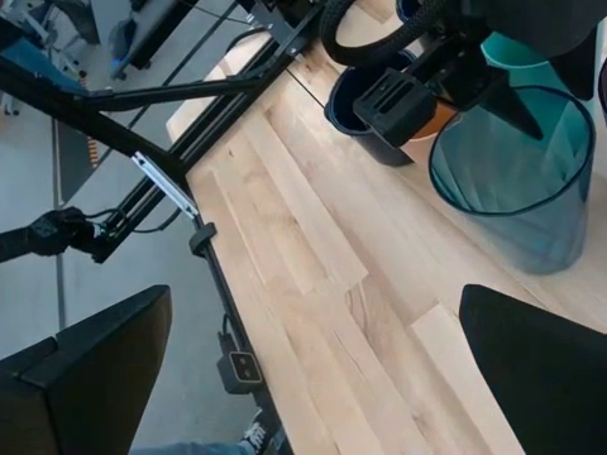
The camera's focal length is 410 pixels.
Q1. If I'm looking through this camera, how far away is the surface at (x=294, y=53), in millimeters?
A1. Estimated at 708 millimeters.

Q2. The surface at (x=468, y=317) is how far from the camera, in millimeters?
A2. Its depth is about 108 millimeters.

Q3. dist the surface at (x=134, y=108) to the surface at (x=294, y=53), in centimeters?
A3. Estimated: 28.6 centimeters.

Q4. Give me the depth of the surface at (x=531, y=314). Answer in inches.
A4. Looks like 3.5 inches.

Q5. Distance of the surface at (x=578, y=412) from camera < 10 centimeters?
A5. Yes.

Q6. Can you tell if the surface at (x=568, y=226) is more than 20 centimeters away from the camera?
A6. Yes.

